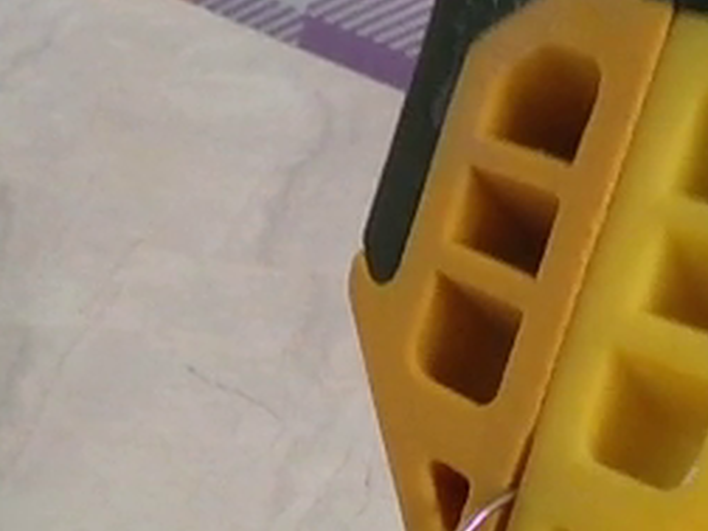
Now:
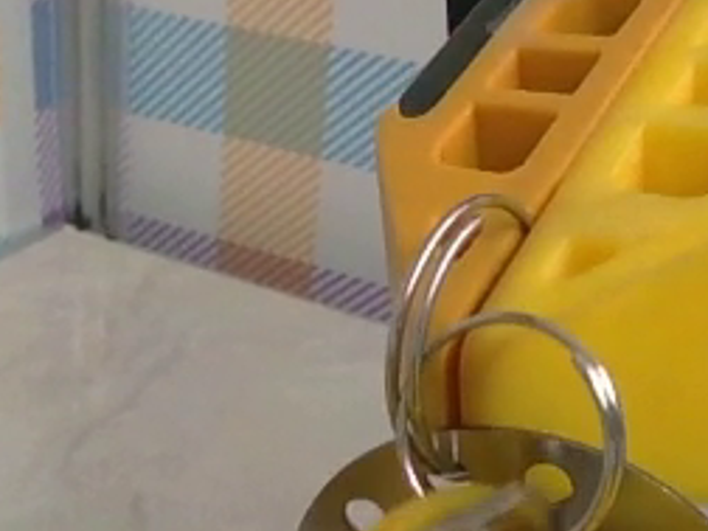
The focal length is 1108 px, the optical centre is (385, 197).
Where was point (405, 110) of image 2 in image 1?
moved
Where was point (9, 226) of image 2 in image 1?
out of view
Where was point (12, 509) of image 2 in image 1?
out of view
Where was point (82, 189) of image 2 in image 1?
out of view
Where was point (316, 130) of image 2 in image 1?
out of view
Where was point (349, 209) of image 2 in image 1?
out of view
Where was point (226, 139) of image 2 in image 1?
out of view
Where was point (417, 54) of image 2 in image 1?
out of view
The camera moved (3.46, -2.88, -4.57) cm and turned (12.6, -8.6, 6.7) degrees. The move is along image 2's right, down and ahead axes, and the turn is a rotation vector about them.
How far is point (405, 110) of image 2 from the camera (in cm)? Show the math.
Same point in image 1: it moved, so can't triangulate
Depth ≈ 12.1 cm
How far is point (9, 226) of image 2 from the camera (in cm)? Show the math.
Same point in image 1: out of view, so can't triangulate
Depth ≈ 86.0 cm
